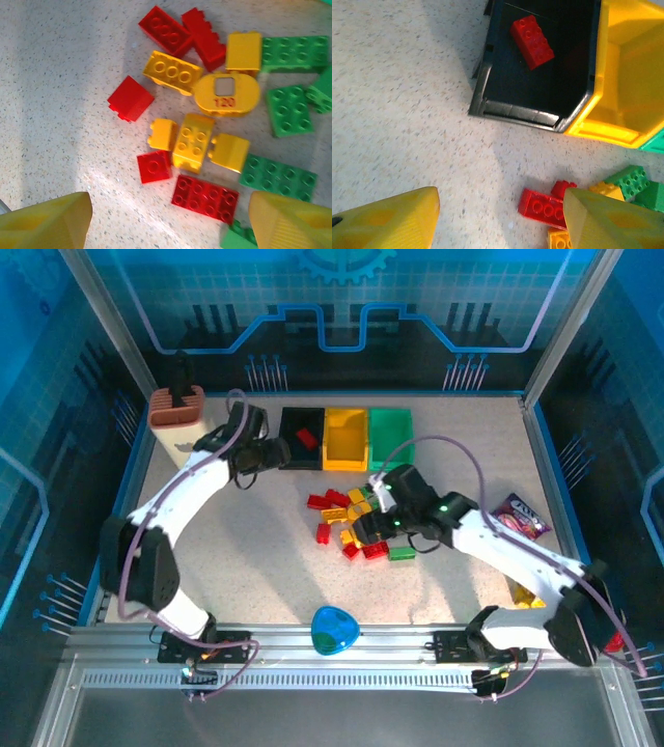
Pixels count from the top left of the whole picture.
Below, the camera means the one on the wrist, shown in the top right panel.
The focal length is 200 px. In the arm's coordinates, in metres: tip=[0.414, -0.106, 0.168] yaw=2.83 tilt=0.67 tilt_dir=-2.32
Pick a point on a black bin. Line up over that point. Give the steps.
Black bin: pixel (513, 111)
Where the gripper would land: (459, 168)
Gap right in the picture: about 0.053 m
Gap up in the picture: about 0.064 m
Picture right, in the arm's axes = (cos(yaw), sin(yaw)) = (cos(2.83), sin(2.83)) = (-0.952, 0.307)
Picture up, in the arm's axes = (-sin(yaw), cos(yaw)) = (-0.307, -0.952)
Move = gap right * picture right + gap up * picture up = 0.053 * (-0.952, 0.307) + 0.064 * (-0.307, -0.952) = (-0.070, -0.045) m
New position = tip + move = (0.414, -0.106) + (-0.070, -0.045) = (0.344, -0.151) m
Distance to move = sqrt((-0.070)^2 + (-0.045)^2) = 0.083 m
Already lined up (within 0.02 m)? 0.083 >= 0.02, so no
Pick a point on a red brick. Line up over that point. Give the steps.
Red brick: pixel (542, 207)
Where the gripper would land: (459, 168)
Gap right in the picture: about 0.097 m
Gap up in the picture: about -0.047 m
Picture right, in the arm's axes = (cos(yaw), sin(yaw)) = (cos(2.83), sin(2.83)) = (-0.952, 0.307)
Picture up, in the arm's axes = (-sin(yaw), cos(yaw)) = (-0.307, -0.952)
Move = gap right * picture right + gap up * picture up = 0.097 * (-0.952, 0.307) + (-0.047) * (-0.307, -0.952) = (-0.078, 0.075) m
New position = tip + move = (0.414, -0.106) + (-0.078, 0.075) = (0.336, -0.031) m
Distance to move = sqrt((-0.078)^2 + 0.075^2) = 0.108 m
Already lined up (within 0.02 m)? 0.108 >= 0.02, so no
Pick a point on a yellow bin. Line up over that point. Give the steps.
Yellow bin: pixel (633, 77)
Where the gripper would land: (459, 168)
Gap right in the picture: about 0.246 m
Gap up in the picture: about 0.127 m
Picture right, in the arm's axes = (cos(yaw), sin(yaw)) = (cos(2.83), sin(2.83)) = (-0.952, 0.307)
Picture up, in the arm's axes = (-sin(yaw), cos(yaw)) = (-0.307, -0.952)
Move = gap right * picture right + gap up * picture up = 0.246 * (-0.952, 0.307) + 0.127 * (-0.307, -0.952) = (-0.273, -0.045) m
New position = tip + move = (0.414, -0.106) + (-0.273, -0.045) = (0.141, -0.151) m
Distance to move = sqrt((-0.273)^2 + (-0.045)^2) = 0.277 m
Already lined up (within 0.02 m)? 0.277 >= 0.02, so no
